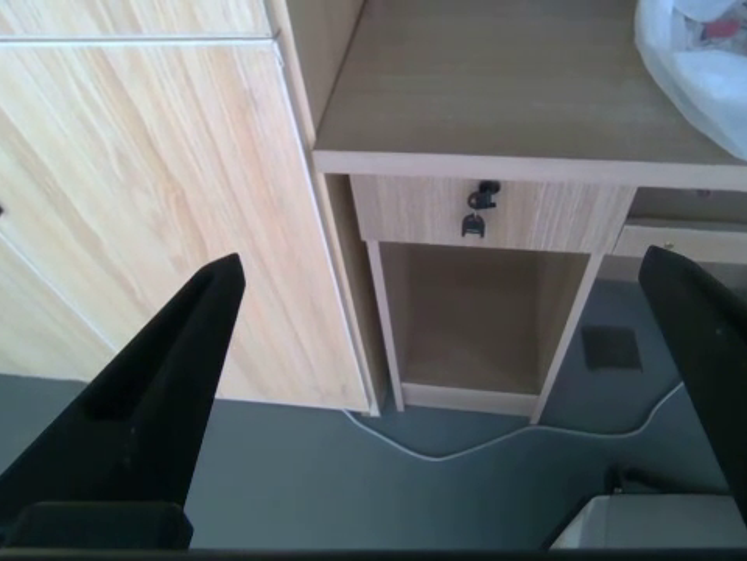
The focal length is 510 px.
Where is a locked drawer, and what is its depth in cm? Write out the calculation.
Location: (511, 215)
Opposite edges: (357, 210), (623, 219)
Apparent size = √((623 − 357)² + (219 − 210)²) = 266 px
True size ≈ 29.6 cm
Distance = focal length × true size ÷ apparent size = 510 × 29.6 ÷ 266 = 56.8 cm
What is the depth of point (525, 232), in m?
0.589
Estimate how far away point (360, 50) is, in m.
0.605
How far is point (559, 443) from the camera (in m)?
1.031
